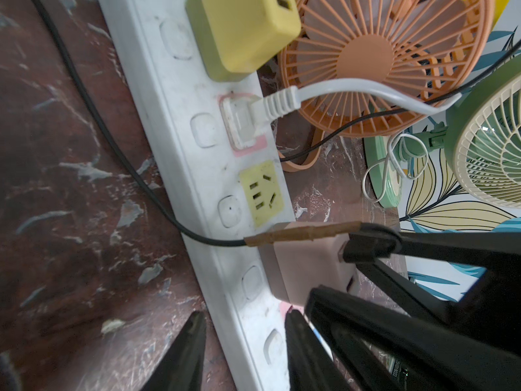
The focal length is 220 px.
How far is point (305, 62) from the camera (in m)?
0.17
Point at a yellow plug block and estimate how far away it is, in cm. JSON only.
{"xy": [242, 30], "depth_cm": 9.6}
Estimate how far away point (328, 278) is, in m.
0.11
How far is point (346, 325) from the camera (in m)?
0.08
